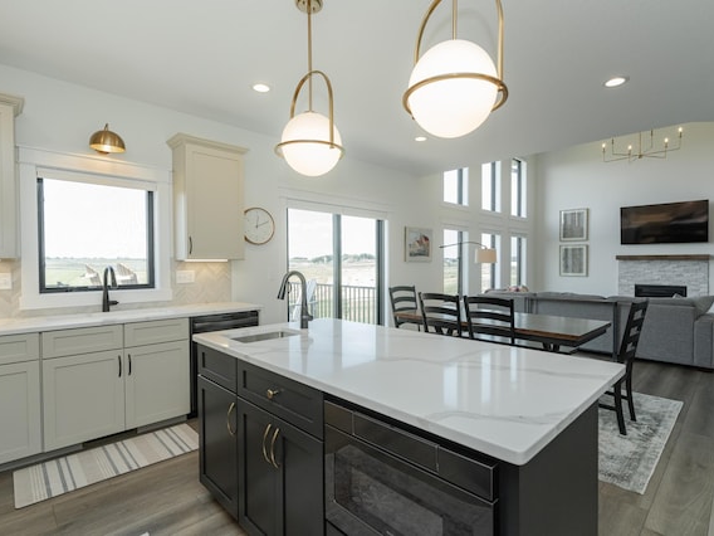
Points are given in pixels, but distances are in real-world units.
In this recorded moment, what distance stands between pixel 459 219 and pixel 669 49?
4.86m

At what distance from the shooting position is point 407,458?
1050 millimetres

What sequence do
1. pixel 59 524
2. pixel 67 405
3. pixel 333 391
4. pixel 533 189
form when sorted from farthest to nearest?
pixel 533 189
pixel 67 405
pixel 59 524
pixel 333 391

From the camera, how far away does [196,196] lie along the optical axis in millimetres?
3539

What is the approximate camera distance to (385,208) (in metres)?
5.74

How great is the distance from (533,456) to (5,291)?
3.64m

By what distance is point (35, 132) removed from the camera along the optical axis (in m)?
3.03

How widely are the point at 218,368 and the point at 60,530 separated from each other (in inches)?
45.1

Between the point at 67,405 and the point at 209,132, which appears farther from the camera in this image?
the point at 209,132

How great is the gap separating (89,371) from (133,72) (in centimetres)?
225

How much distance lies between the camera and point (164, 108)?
3640 millimetres

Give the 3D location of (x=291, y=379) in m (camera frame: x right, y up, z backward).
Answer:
(-0.26, -0.44, -1.50)

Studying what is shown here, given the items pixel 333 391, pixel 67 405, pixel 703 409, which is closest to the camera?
pixel 333 391

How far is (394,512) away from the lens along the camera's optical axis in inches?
44.0

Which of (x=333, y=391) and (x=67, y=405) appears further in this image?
(x=67, y=405)

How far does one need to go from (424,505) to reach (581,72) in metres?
3.12

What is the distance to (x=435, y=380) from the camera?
1326 mm

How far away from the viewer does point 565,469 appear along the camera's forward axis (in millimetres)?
1108

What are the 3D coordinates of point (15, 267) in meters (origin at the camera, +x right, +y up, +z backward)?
(-2.56, 0.01, -2.94)

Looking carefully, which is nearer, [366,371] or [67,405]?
[366,371]

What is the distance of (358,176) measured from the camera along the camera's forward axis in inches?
211

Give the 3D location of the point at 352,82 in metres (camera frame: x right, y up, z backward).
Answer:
(-0.03, 1.49, -3.07)

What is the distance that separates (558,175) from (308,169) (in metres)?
9.13
